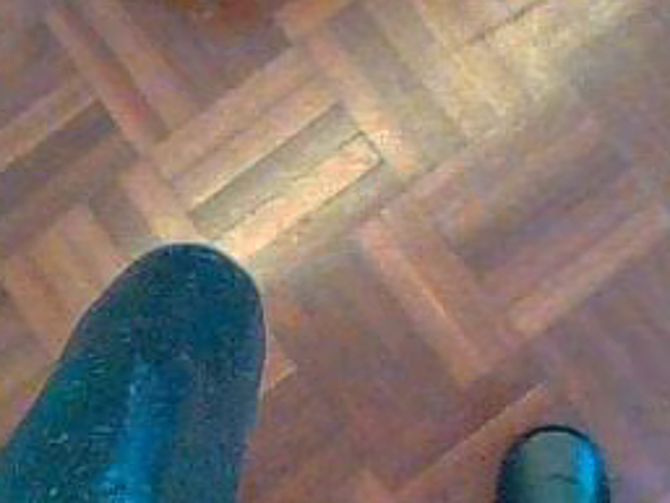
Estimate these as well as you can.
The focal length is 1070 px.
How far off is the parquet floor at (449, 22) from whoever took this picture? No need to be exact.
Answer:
69 cm
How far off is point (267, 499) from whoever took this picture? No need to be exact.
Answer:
67 cm
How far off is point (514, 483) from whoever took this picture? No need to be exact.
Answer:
63 cm
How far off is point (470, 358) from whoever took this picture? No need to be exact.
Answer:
66 cm
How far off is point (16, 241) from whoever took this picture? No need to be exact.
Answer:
72 cm
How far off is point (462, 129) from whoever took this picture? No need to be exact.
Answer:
68 cm
